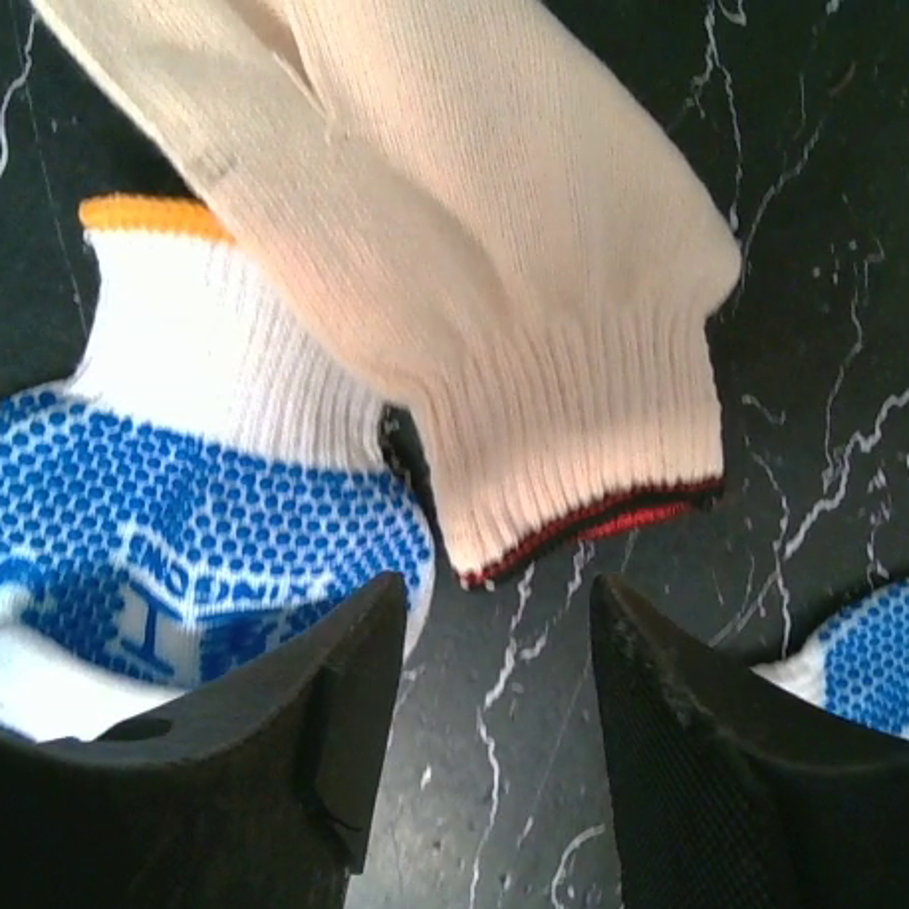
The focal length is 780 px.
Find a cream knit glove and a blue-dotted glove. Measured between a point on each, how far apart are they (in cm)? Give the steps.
Cream knit glove: at (473, 239), depth ≈ 16.4 cm
Blue-dotted glove: at (133, 517), depth ≈ 17.3 cm
Difference across the image ≈ 9.7 cm
Depth difference = 17.3 − 16.4 = 0.9 cm
Distance = √(difference across the image² + depth difference²) = √(9.7² + 0.9²) = 9.7 cm
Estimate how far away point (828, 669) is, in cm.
21.3
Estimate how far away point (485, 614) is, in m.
0.20
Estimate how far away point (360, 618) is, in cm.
11.3
